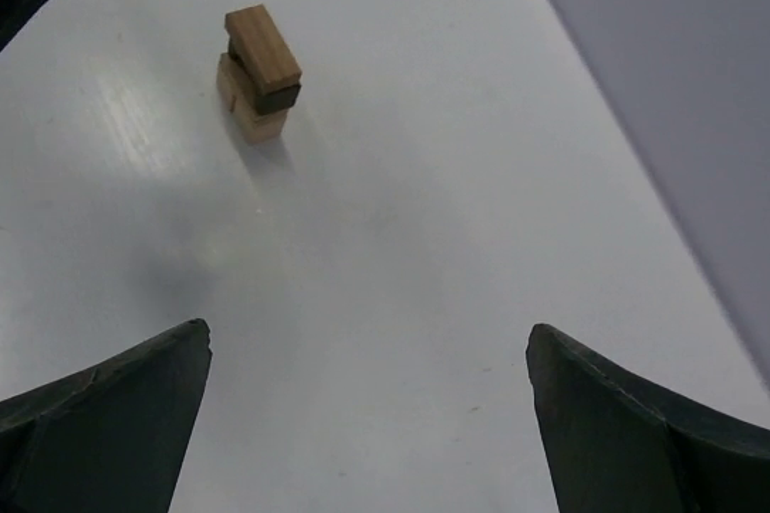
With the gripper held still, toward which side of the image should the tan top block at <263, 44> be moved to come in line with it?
right
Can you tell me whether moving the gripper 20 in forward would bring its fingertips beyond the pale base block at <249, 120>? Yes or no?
yes
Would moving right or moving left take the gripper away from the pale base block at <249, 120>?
right
